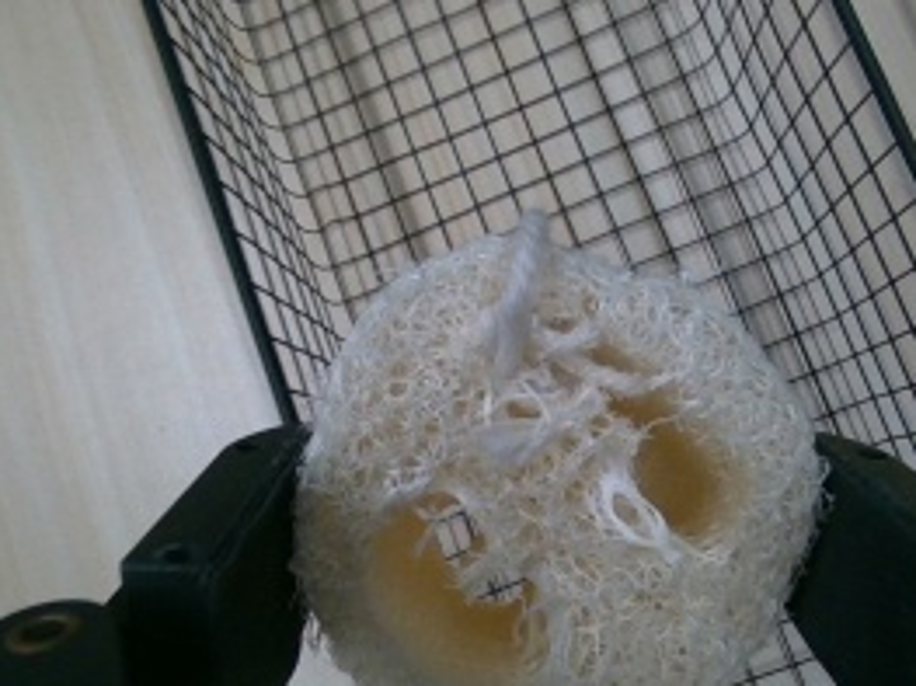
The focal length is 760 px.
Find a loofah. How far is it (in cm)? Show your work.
Position in the image: (562, 475)
Edges: (322, 405), (775, 612)
Apparent size = sqrt((775 - 322)^2 + (612 - 405)^2) = 498 px
Real size: about 5.6 cm
Distance = focal length * real size / apparent size = 760 * 5.6 / 498 = 8.5 cm
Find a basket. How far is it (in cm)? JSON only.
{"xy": [687, 123], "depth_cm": 24.3}
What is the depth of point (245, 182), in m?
0.26
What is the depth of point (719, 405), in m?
0.08
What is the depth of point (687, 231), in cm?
24.0
